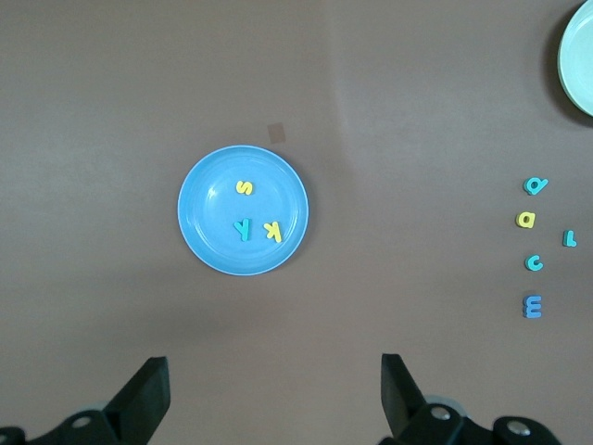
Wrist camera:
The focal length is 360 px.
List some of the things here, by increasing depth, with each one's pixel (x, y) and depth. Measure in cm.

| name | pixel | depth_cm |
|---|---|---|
| yellow letter | [246, 187] | 55.8 |
| yellow letter | [273, 229] | 56.3 |
| blue letter | [243, 227] | 56.3 |
| blue plate | [243, 209] | 56.3 |
| blue letter | [533, 185] | 56.4 |
| blue letter | [569, 241] | 56.9 |
| yellow letter | [526, 220] | 57.0 |
| blue letter | [533, 263] | 57.3 |
| blue letter | [532, 305] | 57.8 |

